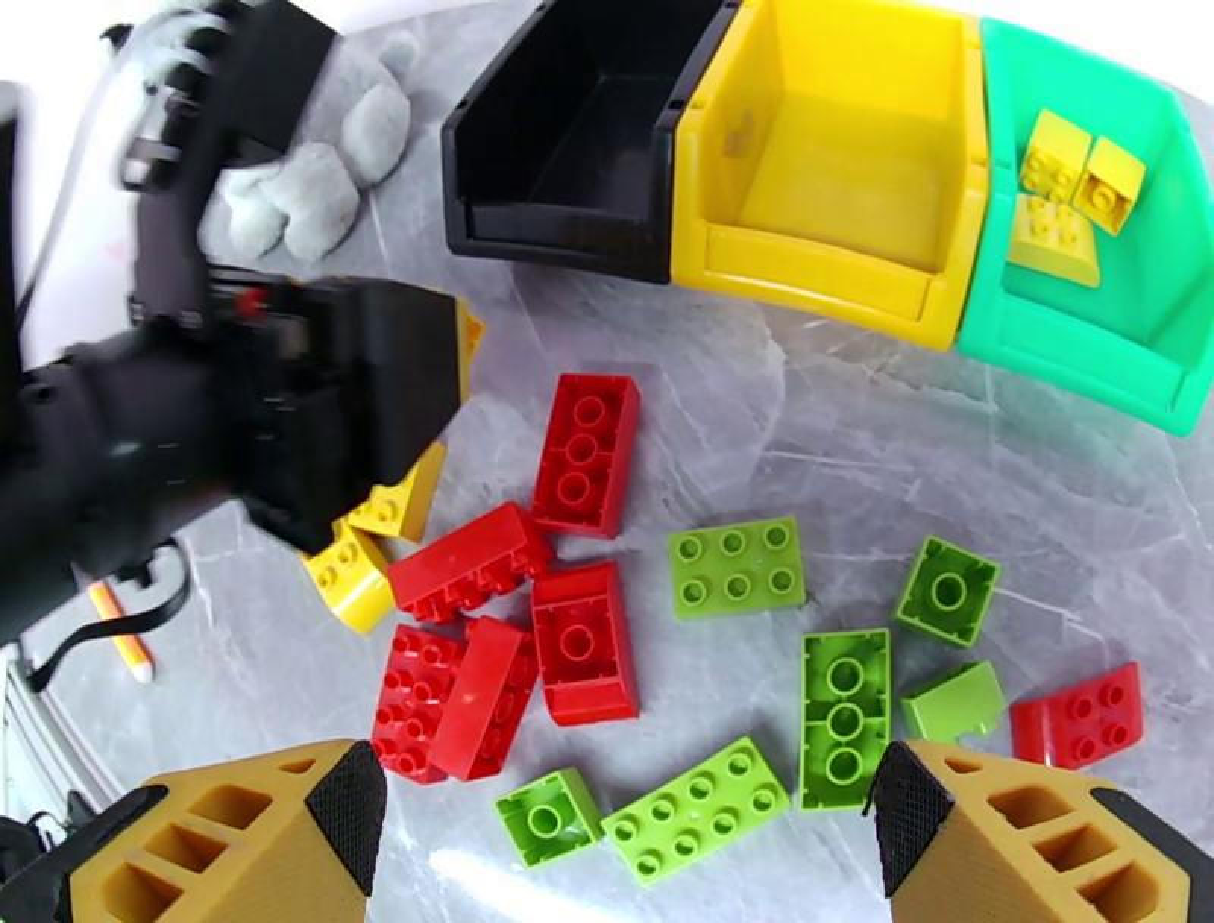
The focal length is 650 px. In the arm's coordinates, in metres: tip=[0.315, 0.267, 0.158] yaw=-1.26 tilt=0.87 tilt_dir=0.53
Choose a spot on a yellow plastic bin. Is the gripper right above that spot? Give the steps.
Yellow plastic bin: at (832, 170)
Going straight down, the gripper lands at: (731, 730)
Error right in the image ≈ 0.071 m
Error up in the image ≈ 0.259 m
Image right, in the arm's axes = (cos(yaw), sin(yaw)) = (cos(-1.26), sin(-1.26)) = (0.306, -0.952)
Image up, in the arm's axes = (-sin(yaw), cos(yaw)) = (0.952, 0.306)
Move = error right · image right + error up · image up = 0.071 · (0.306, -0.952) + 0.259 · (0.952, 0.306) = (0.268, 0.012) m
Goal = tip + move = (0.315, 0.267) + (0.268, 0.012) = (0.583, 0.279) m
Distance to move = √(0.268² + 0.012²) = 0.268 m
Lined up (within 0.02 m)? 0.268 ≥ 0.02, so no
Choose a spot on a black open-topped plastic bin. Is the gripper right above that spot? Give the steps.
Black open-topped plastic bin: at (559, 141)
Going straight down, the gripper lands at: (731, 730)
Error right in the image ≈ -0.077 m
Error up in the image ≈ 0.313 m
Image right, in the arm's axes = (cos(yaw), sin(yaw)) = (cos(-1.26), sin(-1.26)) = (0.306, -0.952)
Image up, in the arm's axes = (-sin(yaw), cos(yaw)) = (0.952, 0.306)
Move = error right · image right + error up · image up = -0.077 · (0.306, -0.952) + 0.313 · (0.952, 0.306) = (0.274, 0.169) m
Goal = tip + move = (0.315, 0.267) + (0.274, 0.169) = (0.589, 0.436) m
Distance to move = √(0.274² + 0.169²) = 0.322 m
Lined up (within 0.02 m)? 0.322 ≥ 0.02, so no
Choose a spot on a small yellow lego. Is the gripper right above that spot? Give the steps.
Small yellow lego: at (1110, 184)
Going straight down, the gripper lands at: (731, 730)
Error right in the image ≈ 0.219 m
Error up in the image ≈ 0.222 m
Image right, in the arm's axes = (cos(yaw), sin(yaw)) = (cos(-1.26), sin(-1.26)) = (0.306, -0.952)
Image up, in the arm's axes = (-sin(yaw), cos(yaw)) = (0.952, 0.306)
Move = error right · image right + error up · image up = 0.219 · (0.306, -0.952) + 0.222 · (0.952, 0.306) = (0.278, -0.141) m
Goal = tip + move = (0.315, 0.267) + (0.278, -0.141) = (0.593, 0.126) m
Distance to move = √(0.278² + (-0.141)²) = 0.312 m
Lined up (within 0.02 m)? 0.312 ≥ 0.02, so no
